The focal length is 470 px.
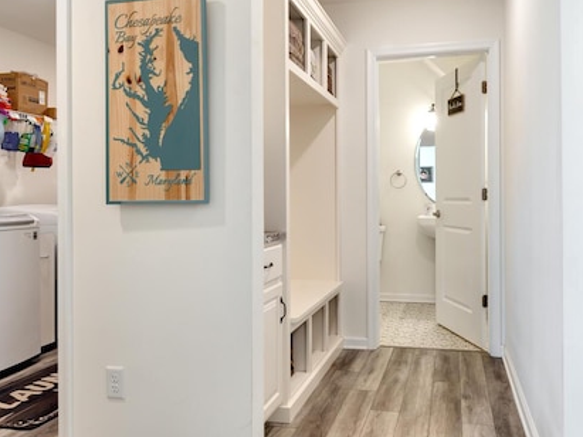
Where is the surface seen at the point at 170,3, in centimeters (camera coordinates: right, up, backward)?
(-42, 77, -172)

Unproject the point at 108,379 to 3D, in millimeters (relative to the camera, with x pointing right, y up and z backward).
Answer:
(-667, -594, -1889)

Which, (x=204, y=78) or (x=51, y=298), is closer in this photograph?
(x=204, y=78)

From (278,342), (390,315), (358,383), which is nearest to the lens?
(278,342)

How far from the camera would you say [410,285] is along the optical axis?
478cm

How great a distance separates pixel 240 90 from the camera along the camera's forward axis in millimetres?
1688

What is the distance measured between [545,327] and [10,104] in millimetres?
3706

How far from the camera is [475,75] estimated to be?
3.20 m

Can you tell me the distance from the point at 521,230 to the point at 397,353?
4.28 feet

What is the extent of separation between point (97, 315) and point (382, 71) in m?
3.76

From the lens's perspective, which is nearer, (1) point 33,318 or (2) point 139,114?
(2) point 139,114

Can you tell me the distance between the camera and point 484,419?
2208mm

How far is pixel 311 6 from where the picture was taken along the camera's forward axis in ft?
8.48

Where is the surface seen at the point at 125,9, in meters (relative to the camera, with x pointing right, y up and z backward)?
(-0.59, 0.76, -1.77)

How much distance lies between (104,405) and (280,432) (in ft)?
2.49

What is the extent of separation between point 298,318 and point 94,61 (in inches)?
56.0

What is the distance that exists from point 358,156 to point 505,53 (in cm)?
119

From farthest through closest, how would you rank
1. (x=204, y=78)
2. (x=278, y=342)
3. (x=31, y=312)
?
(x=31, y=312) → (x=278, y=342) → (x=204, y=78)

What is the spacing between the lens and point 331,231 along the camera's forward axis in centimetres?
327

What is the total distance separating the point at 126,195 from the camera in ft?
5.94

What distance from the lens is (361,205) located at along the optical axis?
3319 mm

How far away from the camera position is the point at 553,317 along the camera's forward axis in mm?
1531
